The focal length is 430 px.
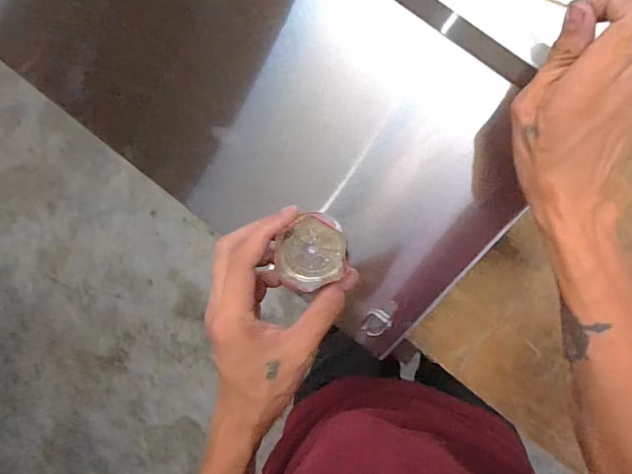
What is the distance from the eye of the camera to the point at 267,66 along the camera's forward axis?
66.6cm

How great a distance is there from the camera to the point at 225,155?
69.5cm

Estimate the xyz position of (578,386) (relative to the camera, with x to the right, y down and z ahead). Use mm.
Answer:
(200, 114, 322)

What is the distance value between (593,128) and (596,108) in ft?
0.046

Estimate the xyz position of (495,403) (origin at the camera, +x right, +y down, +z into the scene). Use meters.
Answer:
(0.261, 0.243, 0.619)

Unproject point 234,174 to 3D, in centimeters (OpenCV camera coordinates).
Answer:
(-13.1, -10.0, 70.7)

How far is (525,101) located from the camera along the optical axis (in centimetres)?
29.3

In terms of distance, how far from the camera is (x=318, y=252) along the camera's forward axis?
0.326 meters

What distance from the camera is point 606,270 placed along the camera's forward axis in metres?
0.302

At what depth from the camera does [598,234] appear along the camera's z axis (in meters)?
0.303

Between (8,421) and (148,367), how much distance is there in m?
0.800

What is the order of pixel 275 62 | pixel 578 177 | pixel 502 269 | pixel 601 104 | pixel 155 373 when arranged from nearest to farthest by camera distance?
pixel 601 104, pixel 578 177, pixel 502 269, pixel 275 62, pixel 155 373

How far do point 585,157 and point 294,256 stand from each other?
0.214m

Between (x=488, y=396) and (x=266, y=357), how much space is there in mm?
454

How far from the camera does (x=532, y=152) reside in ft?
0.971

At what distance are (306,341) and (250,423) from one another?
7.1 centimetres

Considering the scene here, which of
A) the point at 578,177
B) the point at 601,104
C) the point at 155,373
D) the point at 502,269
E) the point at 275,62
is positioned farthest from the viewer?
the point at 155,373

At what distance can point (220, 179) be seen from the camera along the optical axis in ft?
2.284

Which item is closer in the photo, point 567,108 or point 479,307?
point 567,108

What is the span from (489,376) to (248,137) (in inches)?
20.45

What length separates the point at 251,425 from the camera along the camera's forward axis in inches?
12.33

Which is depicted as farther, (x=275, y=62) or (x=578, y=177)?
(x=275, y=62)

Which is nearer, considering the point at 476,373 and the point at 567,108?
the point at 567,108
